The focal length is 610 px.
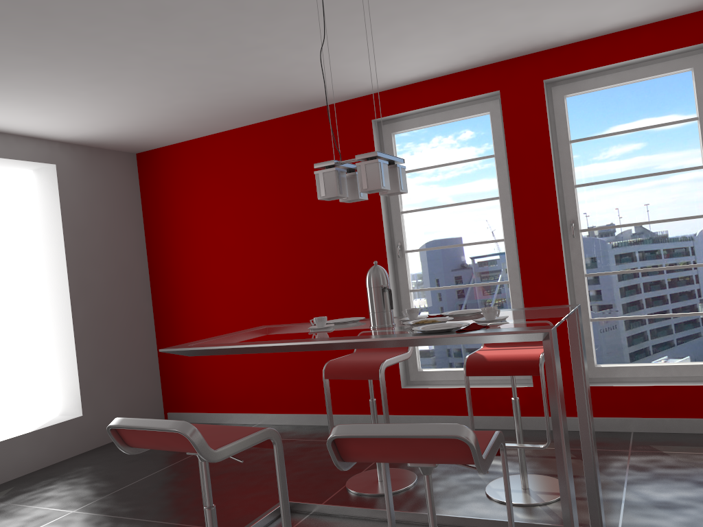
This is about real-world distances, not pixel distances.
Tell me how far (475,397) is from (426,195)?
1.56 meters

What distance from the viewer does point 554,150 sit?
4.27 m

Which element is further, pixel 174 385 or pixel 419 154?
pixel 174 385

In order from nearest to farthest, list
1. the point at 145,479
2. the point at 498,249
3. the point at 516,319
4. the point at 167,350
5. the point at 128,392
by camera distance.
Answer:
the point at 516,319 < the point at 167,350 < the point at 145,479 < the point at 498,249 < the point at 128,392

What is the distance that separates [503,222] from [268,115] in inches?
82.9

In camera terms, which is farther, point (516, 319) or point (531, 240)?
point (531, 240)

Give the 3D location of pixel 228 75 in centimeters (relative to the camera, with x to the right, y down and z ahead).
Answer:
(-80, -122, 395)

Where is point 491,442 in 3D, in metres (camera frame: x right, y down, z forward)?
(0.39, 0.50, 1.70)

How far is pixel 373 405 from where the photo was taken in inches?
140

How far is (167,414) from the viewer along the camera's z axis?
580cm

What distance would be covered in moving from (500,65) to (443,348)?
2.12 metres

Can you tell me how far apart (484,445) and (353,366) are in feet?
5.91

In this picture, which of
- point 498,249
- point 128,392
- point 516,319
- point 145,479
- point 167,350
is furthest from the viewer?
point 128,392

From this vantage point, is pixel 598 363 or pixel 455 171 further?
pixel 455 171

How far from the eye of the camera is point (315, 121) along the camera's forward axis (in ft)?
16.3

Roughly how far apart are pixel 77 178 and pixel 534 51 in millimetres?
3838

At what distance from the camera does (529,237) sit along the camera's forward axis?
13.9ft

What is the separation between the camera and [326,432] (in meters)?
4.81

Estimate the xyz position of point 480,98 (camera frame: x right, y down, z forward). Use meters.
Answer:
(0.95, -1.21, 4.45)

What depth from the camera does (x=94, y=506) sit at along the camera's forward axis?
12.2 feet

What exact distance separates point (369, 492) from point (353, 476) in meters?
0.30

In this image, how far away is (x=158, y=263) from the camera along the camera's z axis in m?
5.80

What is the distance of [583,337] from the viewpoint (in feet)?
8.67
